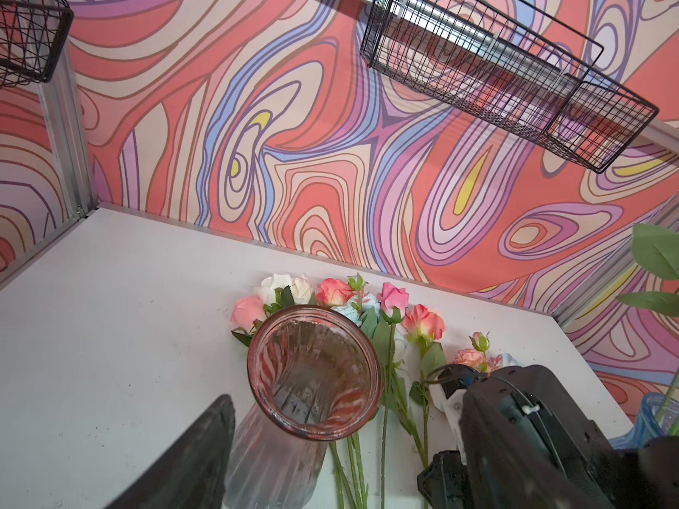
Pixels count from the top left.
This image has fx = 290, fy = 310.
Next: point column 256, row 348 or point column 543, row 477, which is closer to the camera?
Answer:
point column 543, row 477
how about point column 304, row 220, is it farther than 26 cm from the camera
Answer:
yes
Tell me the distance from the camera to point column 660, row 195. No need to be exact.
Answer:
62 cm
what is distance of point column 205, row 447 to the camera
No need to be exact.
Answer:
8 cm
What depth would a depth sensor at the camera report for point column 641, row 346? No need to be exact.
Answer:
64 cm
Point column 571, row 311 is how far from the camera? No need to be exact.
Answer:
79 cm
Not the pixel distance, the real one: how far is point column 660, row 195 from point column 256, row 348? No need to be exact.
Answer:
90 cm
